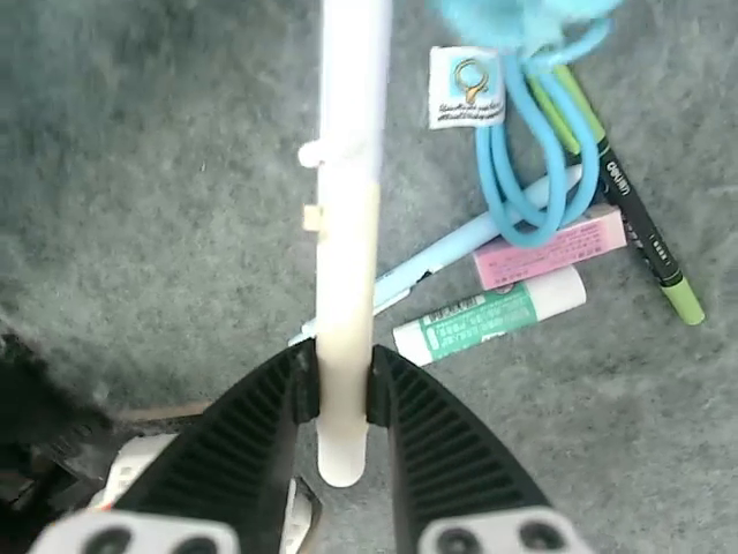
> What's the camera's distance to the slim white plastic pen near column 347, row 209, in cm? Leave out the unit.
11.0
> Distance of the pale blue pen near column 460, row 247 from the lens, in cm? Leave out the unit.
22.6
> Between the green-and-black marker near column 634, row 218 and the spot at column 318, row 493, which is at greater depth?
spot at column 318, row 493
